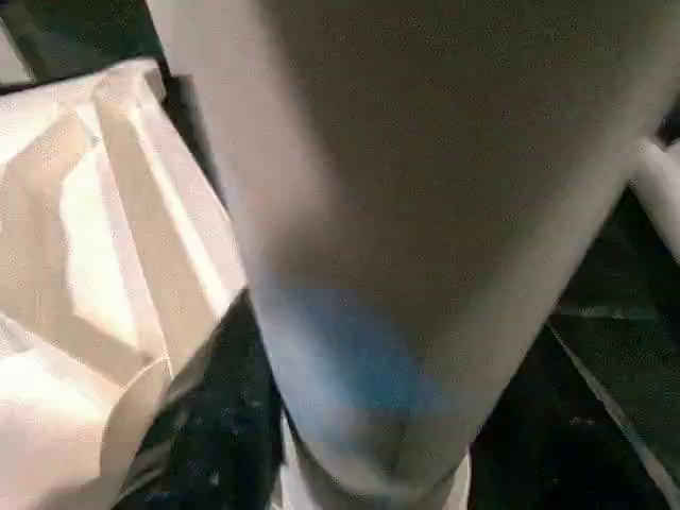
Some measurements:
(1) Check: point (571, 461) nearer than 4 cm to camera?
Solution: No.
